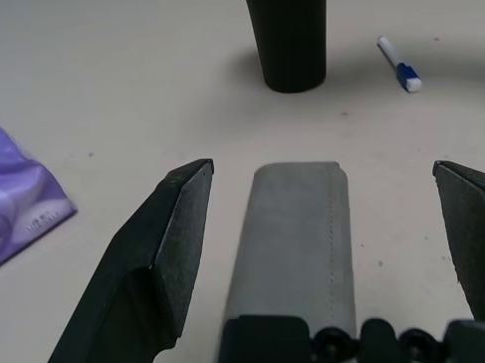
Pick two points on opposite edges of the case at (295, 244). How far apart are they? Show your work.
Real size ≈ 5.9 cm
Opposite edges: (240, 239), (351, 250)
Size in the image = sqrt((351 - 240)^2 + (250 - 239)^2) = 112 px
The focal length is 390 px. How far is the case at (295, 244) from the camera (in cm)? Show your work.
Depth = focal length * real size / size in the image = 390 * 5.9 / 112 = 20.5 cm
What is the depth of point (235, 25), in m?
0.540
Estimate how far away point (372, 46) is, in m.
0.440
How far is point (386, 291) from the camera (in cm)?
19.9
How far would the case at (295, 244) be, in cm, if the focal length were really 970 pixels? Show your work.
Depth = focal length * real size / size in the image = 970 * 5.9 / 112 = 51.1 cm
